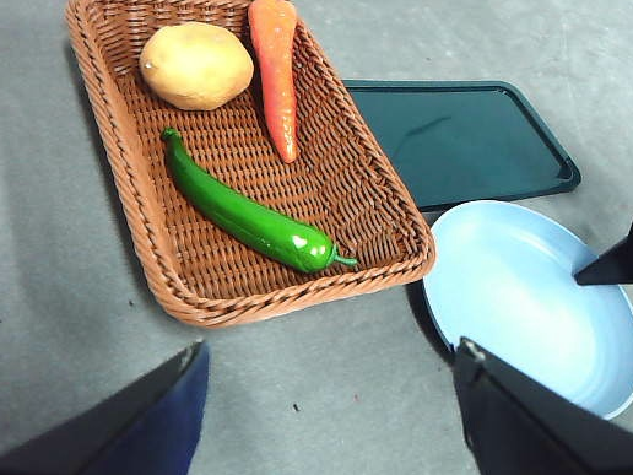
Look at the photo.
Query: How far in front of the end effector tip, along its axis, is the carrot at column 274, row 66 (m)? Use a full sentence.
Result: Projected onto the approach axis, the distance from the fingertips to the carrot at column 274, row 66 comes to 0.352 m.
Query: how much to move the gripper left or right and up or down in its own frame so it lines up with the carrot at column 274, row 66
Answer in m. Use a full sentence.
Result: To center the carrot at column 274, row 66 on the tool axis, the gripper moves 0.047 m to the left and 0.049 m up.
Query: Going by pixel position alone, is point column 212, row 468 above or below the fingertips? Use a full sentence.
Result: In the shot, point column 212, row 468 is below the fingertips.
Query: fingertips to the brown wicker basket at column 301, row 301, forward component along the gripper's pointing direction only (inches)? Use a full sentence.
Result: The gripper's remaining advance to be level with the brown wicker basket at column 301, row 301 is 7.0 in.
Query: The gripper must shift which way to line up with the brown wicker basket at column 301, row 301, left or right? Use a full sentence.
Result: The side of the gripper that the brown wicker basket at column 301, row 301 is on is the left.
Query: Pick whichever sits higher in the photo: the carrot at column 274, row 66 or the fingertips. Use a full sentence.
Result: In the photo, the carrot at column 274, row 66 appears higher than the fingertips.
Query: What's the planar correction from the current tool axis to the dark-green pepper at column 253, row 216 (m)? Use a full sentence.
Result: The alignment correction needed for the dark-green pepper at column 253, row 216 in the tool frame is 0.053 m to the left and 0.040 m down.
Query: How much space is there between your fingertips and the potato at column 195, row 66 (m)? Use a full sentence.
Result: Measured from the fingertips, the potato at column 195, row 66 is 0.325 m away.
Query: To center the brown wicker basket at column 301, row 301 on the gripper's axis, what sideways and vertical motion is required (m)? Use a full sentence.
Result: Aligning the claw with the brown wicker basket at column 301, row 301 in the tool frame takes 0.019 m to the left and 0.072 m down.
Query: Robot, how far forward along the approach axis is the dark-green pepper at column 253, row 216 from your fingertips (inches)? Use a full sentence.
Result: To be level with the dark-green pepper at column 253, row 216, the gripper must still advance 9.4 in.
